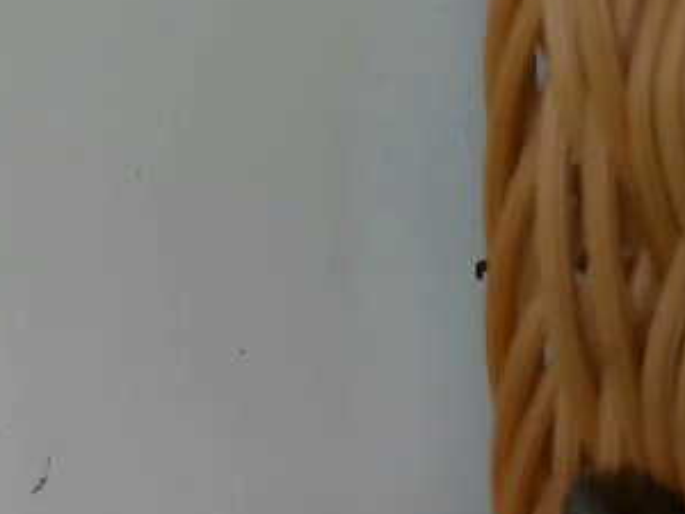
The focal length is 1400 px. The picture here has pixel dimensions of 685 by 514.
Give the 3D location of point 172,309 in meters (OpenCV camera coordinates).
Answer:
(-0.028, 0.009, 0.234)

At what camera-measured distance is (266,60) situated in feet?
0.779

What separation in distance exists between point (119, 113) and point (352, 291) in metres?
0.053

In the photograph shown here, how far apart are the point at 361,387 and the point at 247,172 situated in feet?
0.145

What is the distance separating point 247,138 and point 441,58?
0.039 m

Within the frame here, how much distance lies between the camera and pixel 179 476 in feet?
0.779

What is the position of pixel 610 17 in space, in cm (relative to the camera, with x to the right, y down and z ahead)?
(2.7, -2.4, 14.3)

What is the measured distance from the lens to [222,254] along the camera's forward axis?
0.237 meters

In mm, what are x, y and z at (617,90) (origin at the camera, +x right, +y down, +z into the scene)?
(27, -17, 143)

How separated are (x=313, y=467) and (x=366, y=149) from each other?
0.057 m

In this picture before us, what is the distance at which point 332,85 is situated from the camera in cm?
24.3

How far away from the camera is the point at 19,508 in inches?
8.72

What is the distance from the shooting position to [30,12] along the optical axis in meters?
0.216

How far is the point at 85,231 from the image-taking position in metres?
0.225

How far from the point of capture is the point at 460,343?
0.845 ft

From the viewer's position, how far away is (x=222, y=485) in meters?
0.242

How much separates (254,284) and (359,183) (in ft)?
0.085

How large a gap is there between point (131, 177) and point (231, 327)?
0.032 metres
